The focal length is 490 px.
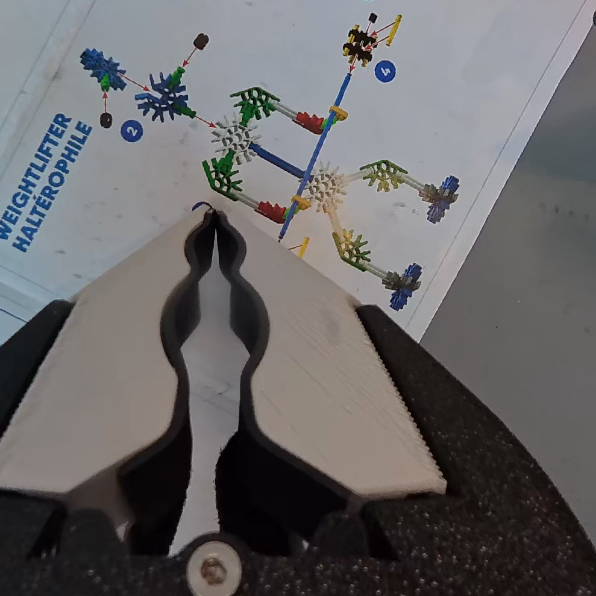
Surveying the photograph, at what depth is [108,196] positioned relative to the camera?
0.467 ft

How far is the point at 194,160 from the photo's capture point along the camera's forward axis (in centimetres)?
14.8

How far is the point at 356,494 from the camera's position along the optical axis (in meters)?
0.068

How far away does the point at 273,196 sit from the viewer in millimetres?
154

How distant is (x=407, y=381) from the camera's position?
8.5cm

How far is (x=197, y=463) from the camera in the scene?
0.157 meters

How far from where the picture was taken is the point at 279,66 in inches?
5.92

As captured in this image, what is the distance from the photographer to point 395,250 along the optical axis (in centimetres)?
16.5

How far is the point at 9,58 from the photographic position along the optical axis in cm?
13.0

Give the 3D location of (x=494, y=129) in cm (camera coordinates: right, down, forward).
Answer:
(6.2, -5.6, 16.8)

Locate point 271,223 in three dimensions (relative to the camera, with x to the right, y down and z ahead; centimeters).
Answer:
(-1.0, -2.5, 15.5)
